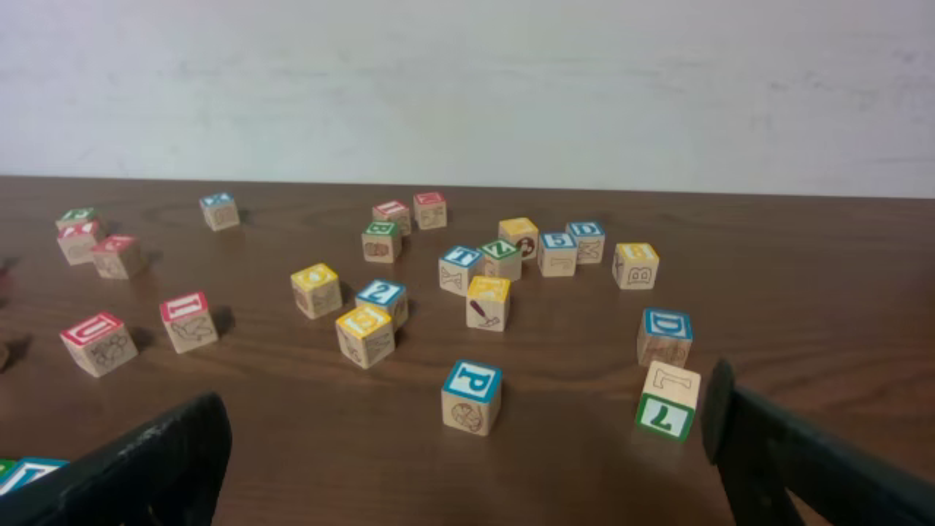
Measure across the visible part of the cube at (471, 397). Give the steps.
Actual size ≈ 4.2 cm
Opposite edges: (462, 430), (481, 364)
Apparent size = √((481 − 462)² + (430 − 364)²) = 69 px
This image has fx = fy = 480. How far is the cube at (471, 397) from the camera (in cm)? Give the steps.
Distance from the camera = focal length × actual size / apparent size = 480 × 4.2 / 69 = 29.2 cm
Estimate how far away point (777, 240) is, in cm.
49.5
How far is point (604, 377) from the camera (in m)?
0.33
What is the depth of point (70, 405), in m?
0.31
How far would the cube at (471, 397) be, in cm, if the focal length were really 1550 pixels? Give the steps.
Distance from the camera = focal length × actual size / apparent size = 1550 × 4.2 / 69 = 94.3 cm
